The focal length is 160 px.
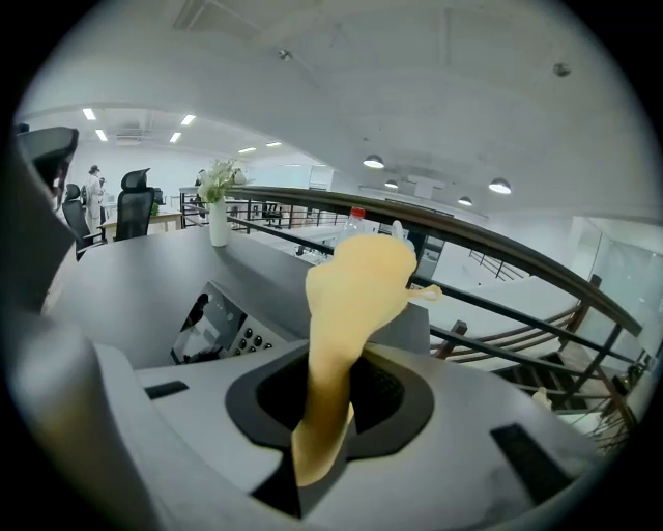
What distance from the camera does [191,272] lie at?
354mm

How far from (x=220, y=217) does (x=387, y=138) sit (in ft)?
15.614

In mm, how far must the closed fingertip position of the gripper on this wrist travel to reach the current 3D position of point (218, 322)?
123

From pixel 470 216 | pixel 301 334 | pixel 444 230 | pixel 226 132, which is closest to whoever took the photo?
pixel 301 334

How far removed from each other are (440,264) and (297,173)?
6.716 meters

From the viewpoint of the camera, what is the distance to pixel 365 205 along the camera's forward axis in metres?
0.516

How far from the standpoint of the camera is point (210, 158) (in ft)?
14.072

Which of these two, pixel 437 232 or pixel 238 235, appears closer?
pixel 437 232

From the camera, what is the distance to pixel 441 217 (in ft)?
1.350

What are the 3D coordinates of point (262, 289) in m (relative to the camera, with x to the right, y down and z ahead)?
(-0.175, 0.065, 0.366)

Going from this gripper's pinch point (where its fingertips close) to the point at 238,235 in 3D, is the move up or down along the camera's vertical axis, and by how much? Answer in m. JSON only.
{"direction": "up", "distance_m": 0.192}

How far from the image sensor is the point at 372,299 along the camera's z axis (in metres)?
0.084

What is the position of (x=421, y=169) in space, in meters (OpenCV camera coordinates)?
(3.056, -3.269, 4.579)

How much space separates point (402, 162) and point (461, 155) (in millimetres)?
1967

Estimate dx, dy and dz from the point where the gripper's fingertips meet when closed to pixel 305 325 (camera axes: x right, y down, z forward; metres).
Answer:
(-0.048, 0.067, 0.184)

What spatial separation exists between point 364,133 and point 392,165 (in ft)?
6.302

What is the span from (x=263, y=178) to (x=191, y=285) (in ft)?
21.565

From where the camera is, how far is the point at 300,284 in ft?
1.396

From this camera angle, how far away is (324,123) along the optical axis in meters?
3.036

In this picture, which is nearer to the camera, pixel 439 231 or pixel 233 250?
pixel 439 231

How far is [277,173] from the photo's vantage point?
5.366 metres

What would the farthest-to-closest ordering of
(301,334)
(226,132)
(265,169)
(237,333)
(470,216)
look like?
(265,169), (470,216), (226,132), (301,334), (237,333)

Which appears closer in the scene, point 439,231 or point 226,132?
point 439,231

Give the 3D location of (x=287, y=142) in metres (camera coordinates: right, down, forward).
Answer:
(-0.997, -2.630, 2.855)

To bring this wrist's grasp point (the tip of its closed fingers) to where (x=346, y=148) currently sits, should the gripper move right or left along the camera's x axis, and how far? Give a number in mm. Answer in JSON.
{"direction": "right", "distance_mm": 407}

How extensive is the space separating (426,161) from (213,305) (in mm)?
5848

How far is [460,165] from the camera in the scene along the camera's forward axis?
11.123ft
